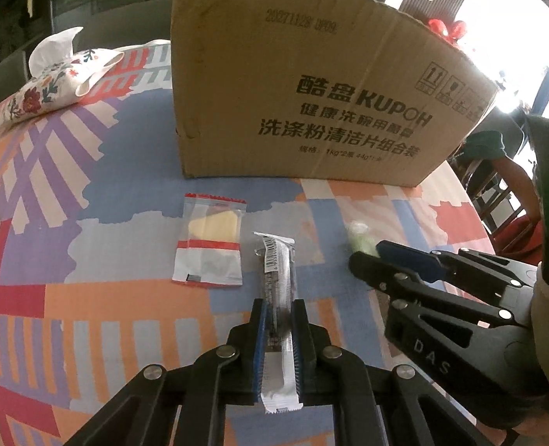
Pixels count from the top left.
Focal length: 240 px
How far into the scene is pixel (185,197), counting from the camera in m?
0.155 m
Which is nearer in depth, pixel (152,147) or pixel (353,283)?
Pixel (353,283)
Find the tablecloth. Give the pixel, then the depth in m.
(87,324), 0.104 m
